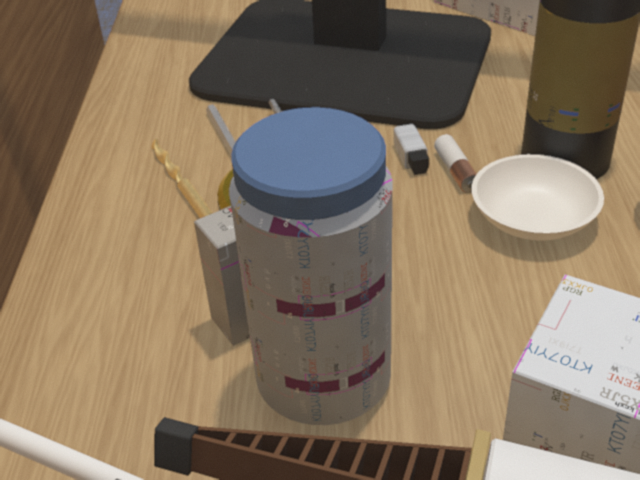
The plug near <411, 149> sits 589 millimetres from the camera.
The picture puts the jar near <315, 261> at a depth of 360 millimetres.
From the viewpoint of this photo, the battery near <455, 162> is 580 millimetres away.
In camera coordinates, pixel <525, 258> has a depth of 524 millimetres.
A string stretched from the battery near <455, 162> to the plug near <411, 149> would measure 31 millimetres.
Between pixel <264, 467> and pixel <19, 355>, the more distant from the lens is pixel <19, 355>.
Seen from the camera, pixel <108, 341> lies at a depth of 488 millimetres.
